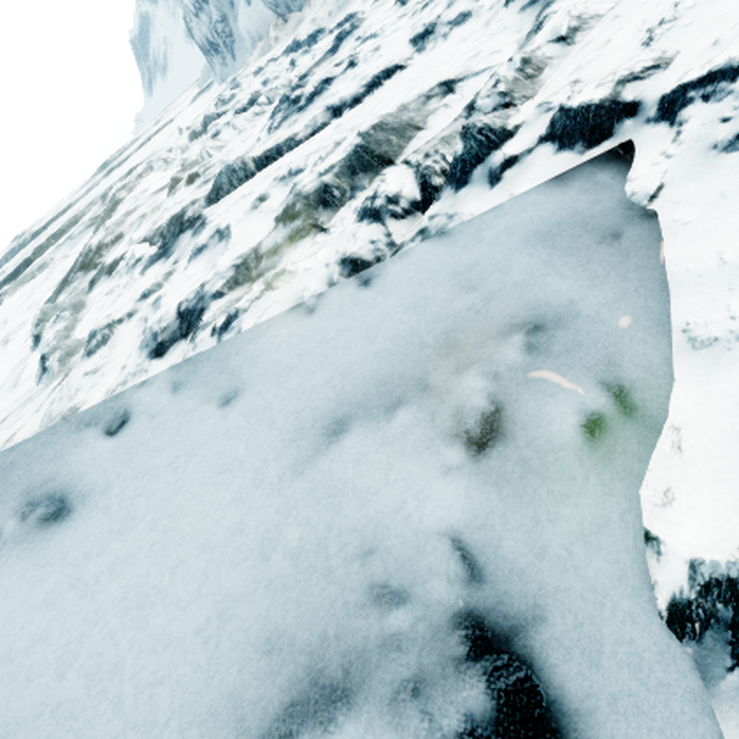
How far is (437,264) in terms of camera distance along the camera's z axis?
1824 millimetres

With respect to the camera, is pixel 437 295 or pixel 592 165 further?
pixel 592 165

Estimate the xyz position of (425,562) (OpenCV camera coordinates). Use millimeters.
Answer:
(108, 366, 1130)

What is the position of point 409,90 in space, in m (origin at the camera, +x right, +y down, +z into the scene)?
(0.33, -2.33, 4.44)

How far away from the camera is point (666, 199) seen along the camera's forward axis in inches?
67.1

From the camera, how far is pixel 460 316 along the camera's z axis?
1.63 meters

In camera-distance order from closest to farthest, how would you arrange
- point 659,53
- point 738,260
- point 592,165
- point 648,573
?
point 648,573 → point 738,260 → point 592,165 → point 659,53

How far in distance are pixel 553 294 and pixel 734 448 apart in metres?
0.61

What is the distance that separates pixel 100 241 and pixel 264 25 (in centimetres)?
1088

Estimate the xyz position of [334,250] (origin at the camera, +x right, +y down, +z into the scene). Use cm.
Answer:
(-19, -66, 299)

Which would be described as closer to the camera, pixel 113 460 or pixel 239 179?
pixel 113 460

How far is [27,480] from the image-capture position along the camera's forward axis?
1.65m

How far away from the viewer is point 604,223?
68.7 inches

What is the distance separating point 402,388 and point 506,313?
1.26 ft

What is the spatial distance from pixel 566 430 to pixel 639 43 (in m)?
2.07

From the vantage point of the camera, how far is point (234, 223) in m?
4.51

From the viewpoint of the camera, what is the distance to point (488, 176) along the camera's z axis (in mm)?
2406

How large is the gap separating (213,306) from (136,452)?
2275 mm

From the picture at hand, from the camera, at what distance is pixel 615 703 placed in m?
1.00

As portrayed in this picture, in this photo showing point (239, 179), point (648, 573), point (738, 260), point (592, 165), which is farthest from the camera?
point (239, 179)

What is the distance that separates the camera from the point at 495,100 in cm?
306

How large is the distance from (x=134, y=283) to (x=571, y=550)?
587 cm

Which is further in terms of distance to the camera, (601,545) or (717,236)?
(717,236)
